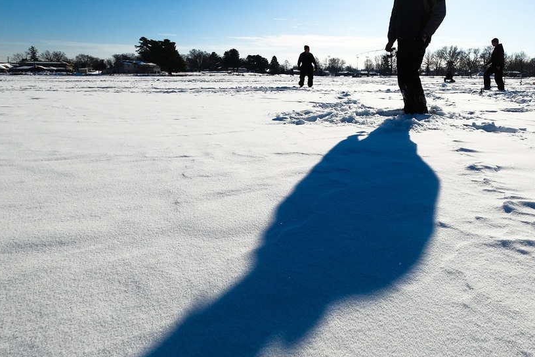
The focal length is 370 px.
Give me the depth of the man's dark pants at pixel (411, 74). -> roughly 4.01 meters
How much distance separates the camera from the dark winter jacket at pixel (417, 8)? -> roughly 3.96 meters
